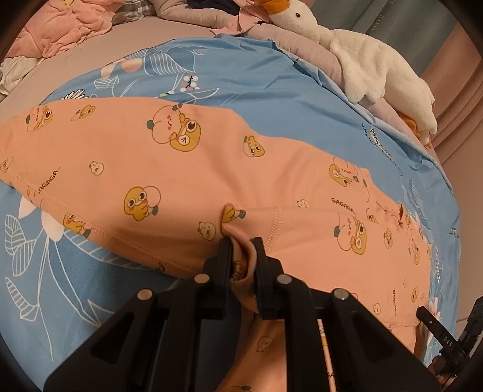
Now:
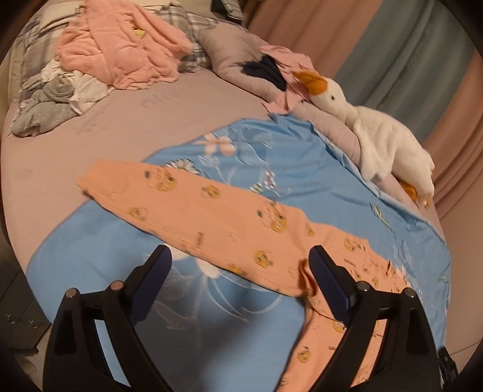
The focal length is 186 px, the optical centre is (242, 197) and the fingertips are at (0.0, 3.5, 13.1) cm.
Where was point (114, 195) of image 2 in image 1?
out of view
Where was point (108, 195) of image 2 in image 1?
out of view
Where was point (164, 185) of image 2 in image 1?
[40, 124]
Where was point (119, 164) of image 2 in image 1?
[11, 120]
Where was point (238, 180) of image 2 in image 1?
[137, 93]
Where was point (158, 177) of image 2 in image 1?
[37, 117]
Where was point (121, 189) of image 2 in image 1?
[4, 145]
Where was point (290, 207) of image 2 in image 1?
[211, 108]
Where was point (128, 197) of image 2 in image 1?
[7, 151]
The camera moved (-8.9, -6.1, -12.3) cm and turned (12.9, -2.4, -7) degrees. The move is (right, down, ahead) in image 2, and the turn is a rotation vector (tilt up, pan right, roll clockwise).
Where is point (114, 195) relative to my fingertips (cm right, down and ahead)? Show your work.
In image 1: out of view, so can't triangulate
Depth ≈ 19.3 cm
Right of the camera ≈ -16.1 cm
Down from the camera ≈ -0.3 cm
From the fingertips = (right, down, depth) - fingertips = (-16.1, -0.3, 19.3) - (0.0, 3.5, 13.1) = (-16.1, -3.8, 6.2) cm
Is that point where the fingertips would close? no
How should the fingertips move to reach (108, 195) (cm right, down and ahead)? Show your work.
In image 1: out of view, so can't triangulate
Depth ≈ 18.9 cm
Right of the camera ≈ -16.8 cm
Down from the camera ≈ -0.3 cm
From the fingertips = (right, down, depth) - fingertips = (-16.8, -0.3, 18.9) - (0.0, 3.5, 13.1) = (-16.8, -3.8, 5.8) cm
Is that point where the fingertips would close? no
